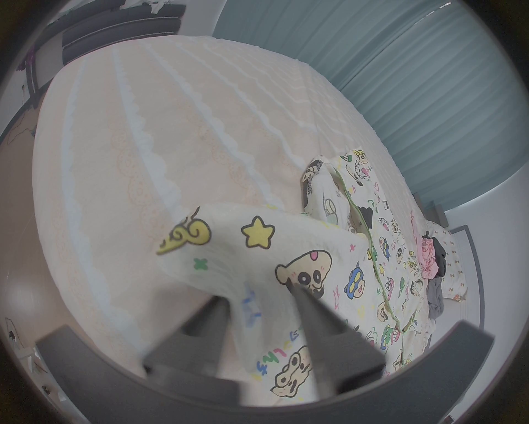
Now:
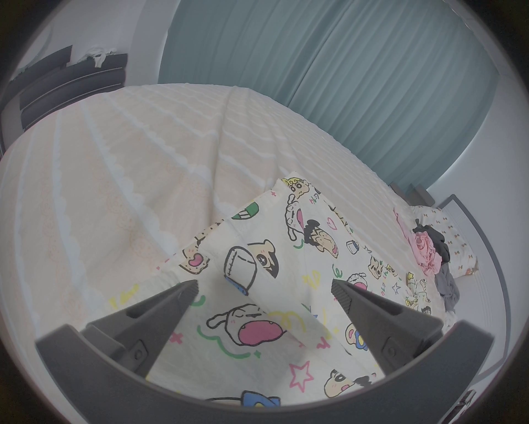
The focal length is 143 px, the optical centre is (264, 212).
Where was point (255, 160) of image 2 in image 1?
[331, 133]
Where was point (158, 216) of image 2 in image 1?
[292, 145]
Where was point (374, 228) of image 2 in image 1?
[395, 213]
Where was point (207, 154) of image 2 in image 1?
[310, 118]
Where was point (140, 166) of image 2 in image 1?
[268, 109]
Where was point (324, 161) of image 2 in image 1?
[369, 150]
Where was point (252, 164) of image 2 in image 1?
[330, 135]
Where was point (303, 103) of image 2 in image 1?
[355, 92]
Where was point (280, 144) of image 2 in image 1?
[343, 126]
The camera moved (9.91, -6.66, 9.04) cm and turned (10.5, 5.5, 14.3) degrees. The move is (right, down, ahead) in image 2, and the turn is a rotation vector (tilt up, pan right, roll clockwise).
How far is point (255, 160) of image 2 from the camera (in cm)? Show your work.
Same point in image 1: (331, 133)
Lens distortion: too large to triangulate
Estimated depth ≈ 23.9 cm
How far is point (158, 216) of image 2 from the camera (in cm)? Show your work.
Same point in image 1: (292, 145)
Lens distortion: too large to triangulate
Estimated depth ≈ 11.5 cm
